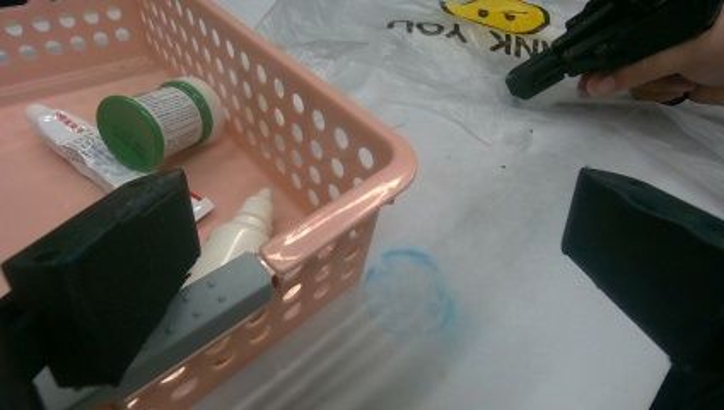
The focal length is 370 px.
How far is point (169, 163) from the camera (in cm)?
22.3
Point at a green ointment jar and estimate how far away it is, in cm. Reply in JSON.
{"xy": [154, 123], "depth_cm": 18.4}
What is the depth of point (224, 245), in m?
0.158
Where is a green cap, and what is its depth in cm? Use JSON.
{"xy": [128, 128], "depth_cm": 18.8}
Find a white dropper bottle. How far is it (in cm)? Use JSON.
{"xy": [239, 234], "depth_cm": 16.2}
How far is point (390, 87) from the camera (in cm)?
30.8
